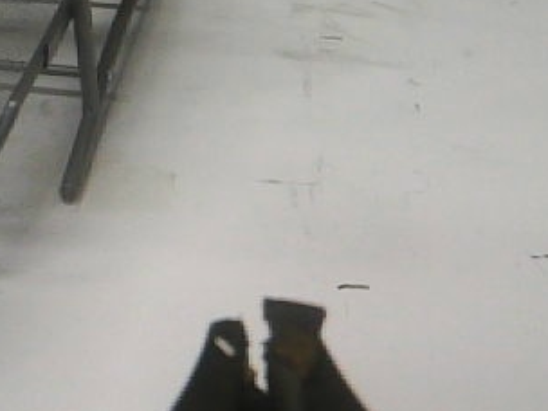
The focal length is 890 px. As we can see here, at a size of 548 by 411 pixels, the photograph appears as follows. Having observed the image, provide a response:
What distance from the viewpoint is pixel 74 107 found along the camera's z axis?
51.8 cm

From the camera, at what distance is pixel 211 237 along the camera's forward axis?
44.8cm

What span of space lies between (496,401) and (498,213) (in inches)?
4.48

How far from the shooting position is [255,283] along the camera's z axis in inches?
16.80

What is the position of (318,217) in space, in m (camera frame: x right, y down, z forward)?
(0.023, 0.006, 0.460)

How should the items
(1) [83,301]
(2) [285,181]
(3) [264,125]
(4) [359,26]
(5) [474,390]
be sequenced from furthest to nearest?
(4) [359,26]
(3) [264,125]
(2) [285,181]
(1) [83,301]
(5) [474,390]

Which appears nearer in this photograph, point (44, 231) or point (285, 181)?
point (44, 231)

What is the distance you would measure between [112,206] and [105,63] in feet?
0.33

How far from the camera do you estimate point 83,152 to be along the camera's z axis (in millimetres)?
477

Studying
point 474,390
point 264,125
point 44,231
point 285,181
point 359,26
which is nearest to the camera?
point 474,390

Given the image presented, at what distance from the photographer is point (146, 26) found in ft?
1.91

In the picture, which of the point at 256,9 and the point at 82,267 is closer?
the point at 82,267

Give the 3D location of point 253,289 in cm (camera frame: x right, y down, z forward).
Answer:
(-1.0, 4.0, 42.5)

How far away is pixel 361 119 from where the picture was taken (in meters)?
0.52

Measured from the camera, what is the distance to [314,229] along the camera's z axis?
453 millimetres

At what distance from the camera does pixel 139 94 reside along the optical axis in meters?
0.53

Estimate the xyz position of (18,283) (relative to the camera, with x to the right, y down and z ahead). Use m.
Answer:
(-0.121, 0.037, 0.423)

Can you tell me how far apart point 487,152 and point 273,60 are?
147mm

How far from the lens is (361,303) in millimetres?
420

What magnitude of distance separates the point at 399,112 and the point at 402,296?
140mm

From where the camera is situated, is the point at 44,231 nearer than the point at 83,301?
No

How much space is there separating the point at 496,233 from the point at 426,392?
105 mm
